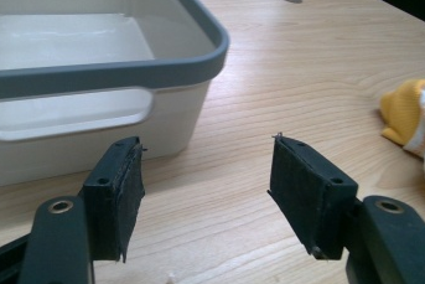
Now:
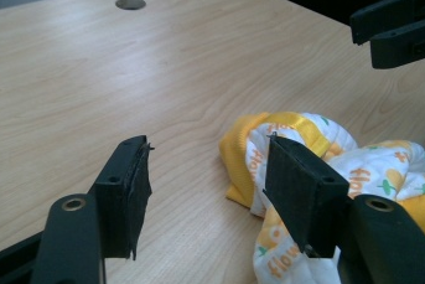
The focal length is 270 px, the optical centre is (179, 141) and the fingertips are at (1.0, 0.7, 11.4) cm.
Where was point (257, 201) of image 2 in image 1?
[419, 135]
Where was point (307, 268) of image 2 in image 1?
out of view
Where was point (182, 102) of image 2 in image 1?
[339, 70]
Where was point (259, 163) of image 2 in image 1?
out of view
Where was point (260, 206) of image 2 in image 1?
[421, 140]
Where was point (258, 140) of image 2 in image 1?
out of view
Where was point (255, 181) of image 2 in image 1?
out of view
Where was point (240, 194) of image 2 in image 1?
[398, 133]
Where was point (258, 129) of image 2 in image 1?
out of view
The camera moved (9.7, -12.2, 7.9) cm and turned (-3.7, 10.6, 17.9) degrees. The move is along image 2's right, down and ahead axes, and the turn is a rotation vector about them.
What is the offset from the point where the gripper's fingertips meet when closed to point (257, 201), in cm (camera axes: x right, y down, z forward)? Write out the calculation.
Same point in image 1: (419, 135)
Lens distortion: small
Corrected for the turn = (419, 135) rotated by (3.7, -10.6, -17.9) degrees = (330, 62)
Disparity in y = 62 - 201 = -139 px
Pixels from centre = 62 - 141 = -79 px
Depth = (focal length * move down - pixels from centre * move ahead) / disparity = (270 * (-12.2) - (-79) * 7.9) / (-139) = (-3294 - (-624.1)) / (-139) = -2669.9 / (-139) = 19.2 cm
Right of the camera = (x - centre x) * depth / focal length = (257 - 179) * 19.2 / 270 = 5.5 cm
Down from the camera = (y - centre y) * depth / focal length = (201 - 141) * 19.2 / 270 = 4.3 cm
Offset = (right, down, depth) - fingertips = (5.5, 4.3, 19.2) - (1.0, 0.7, 11.4) = (4.5, 3.6, 7.8) cm
Would the fingertips close on that exact spot? no
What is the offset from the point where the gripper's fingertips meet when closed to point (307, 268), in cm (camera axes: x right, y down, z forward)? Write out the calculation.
Same point in image 1: out of view, so can't triangulate
Depth ≈ 12.5 cm
Right of the camera = (x - centre x) * depth / focal length = (307 - 179) * 12.5 / 270 = 5.9 cm
Down from the camera = (y - centre y) * depth / focal length = (268 - 141) * 12.5 / 270 = 5.9 cm
Offset = (right, down, depth) - fingertips = (5.9, 5.9, 12.5) - (1.0, 0.7, 11.4) = (4.9, 5.2, 1.1) cm
Would the fingertips close on that exact spot? no
